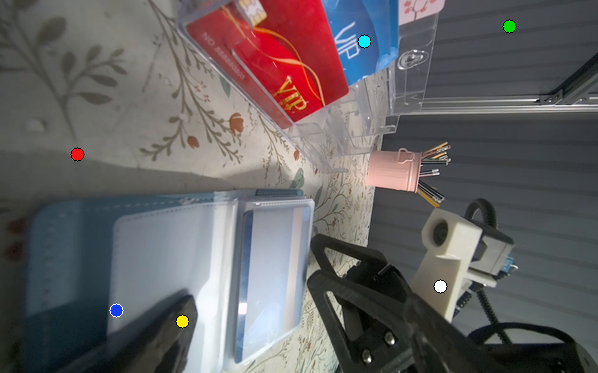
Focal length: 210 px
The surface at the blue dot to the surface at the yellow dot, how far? 0.023 metres
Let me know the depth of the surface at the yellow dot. 0.084 metres
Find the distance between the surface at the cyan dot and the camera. 0.123 metres
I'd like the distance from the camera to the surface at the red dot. 0.066 metres
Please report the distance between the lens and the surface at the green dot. 0.428 metres
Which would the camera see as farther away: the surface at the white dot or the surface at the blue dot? the surface at the white dot
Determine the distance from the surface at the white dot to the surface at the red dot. 0.217 metres
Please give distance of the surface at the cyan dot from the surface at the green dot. 0.545 metres
